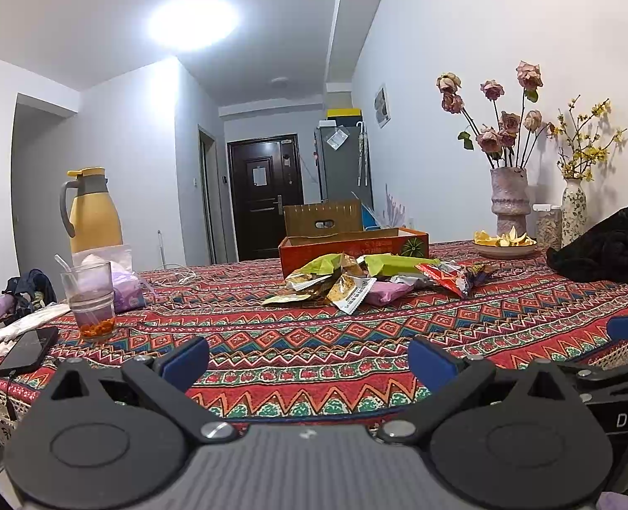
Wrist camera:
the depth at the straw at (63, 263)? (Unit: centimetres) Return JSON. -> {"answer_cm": 35.1}
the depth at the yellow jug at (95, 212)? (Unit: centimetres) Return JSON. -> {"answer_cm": 55.9}
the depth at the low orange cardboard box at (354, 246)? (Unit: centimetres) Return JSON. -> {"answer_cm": 65.2}
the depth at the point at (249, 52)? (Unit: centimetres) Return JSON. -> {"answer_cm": 290.7}
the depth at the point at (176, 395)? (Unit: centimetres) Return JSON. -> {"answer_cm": 7.0}
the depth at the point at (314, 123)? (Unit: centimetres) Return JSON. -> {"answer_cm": 481.5}
